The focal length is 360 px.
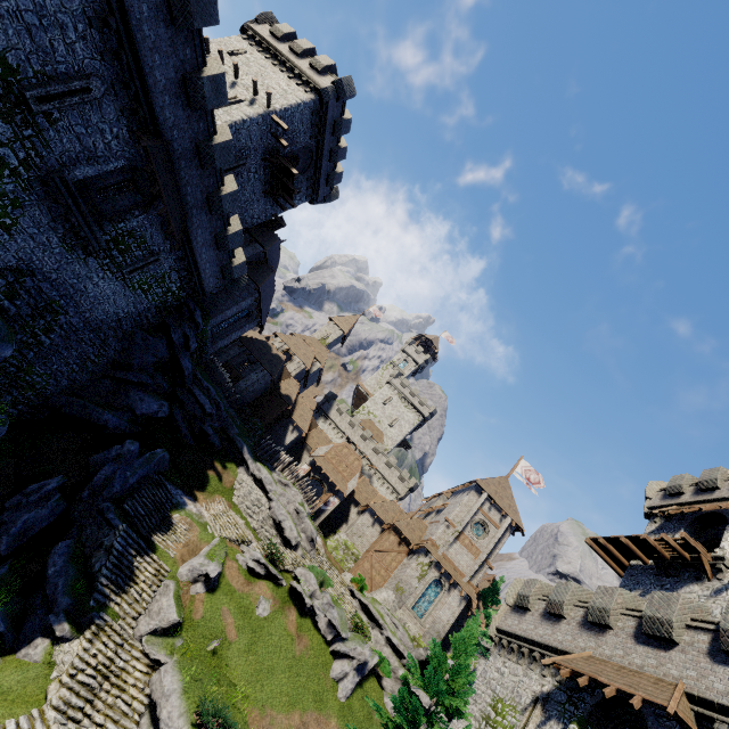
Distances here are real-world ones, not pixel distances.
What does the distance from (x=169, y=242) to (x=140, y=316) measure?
19.1 feet

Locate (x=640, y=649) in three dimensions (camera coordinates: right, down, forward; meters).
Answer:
(10.92, 11.28, 14.41)

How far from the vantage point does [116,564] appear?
1817 cm

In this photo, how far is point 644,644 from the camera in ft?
47.5

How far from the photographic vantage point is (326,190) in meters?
37.3

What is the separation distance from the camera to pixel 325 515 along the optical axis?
41.1 meters

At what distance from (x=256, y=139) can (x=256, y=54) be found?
28.3 ft

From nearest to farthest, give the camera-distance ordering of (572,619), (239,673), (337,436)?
1. (572,619)
2. (239,673)
3. (337,436)

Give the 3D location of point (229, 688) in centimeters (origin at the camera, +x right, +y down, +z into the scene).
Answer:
(-686, 1646, 1852)

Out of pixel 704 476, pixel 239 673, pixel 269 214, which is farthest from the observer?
pixel 269 214

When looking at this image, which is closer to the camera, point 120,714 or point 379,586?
point 120,714

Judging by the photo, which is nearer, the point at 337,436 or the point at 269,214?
the point at 269,214

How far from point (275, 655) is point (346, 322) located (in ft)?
152

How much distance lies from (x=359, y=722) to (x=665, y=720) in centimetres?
1800

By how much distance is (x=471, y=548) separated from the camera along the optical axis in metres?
36.9

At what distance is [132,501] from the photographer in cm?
2200

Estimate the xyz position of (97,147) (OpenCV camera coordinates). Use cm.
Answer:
(-1149, -933, 1568)

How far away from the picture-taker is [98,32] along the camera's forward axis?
13109 mm

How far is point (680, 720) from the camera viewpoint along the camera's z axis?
37.5 feet

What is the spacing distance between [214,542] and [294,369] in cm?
2637

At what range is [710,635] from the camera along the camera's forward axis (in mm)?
12891

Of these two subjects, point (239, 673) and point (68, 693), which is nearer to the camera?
point (68, 693)

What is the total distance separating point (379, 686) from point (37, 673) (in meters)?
22.3
